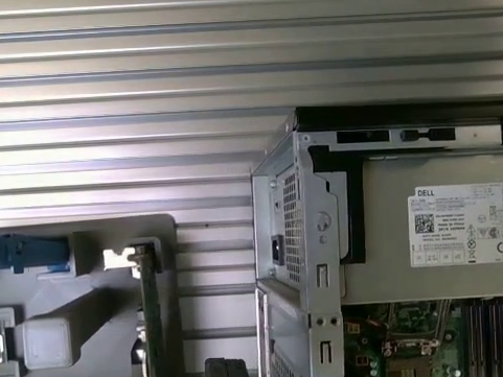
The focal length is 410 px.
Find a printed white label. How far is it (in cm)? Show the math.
Position in the image: (463, 224)
Edge pixels: (468, 185), (472, 264)
Size in the image = √((472 - 468)² + (264 - 185)²) = 79 px
Real size ≈ 4.1 cm
Depth = focal length × real size / size in the image = 410 × 4.1 / 79 = 21.3 cm
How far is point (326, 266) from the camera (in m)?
0.201
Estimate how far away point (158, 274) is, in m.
0.368
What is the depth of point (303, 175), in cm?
20.2
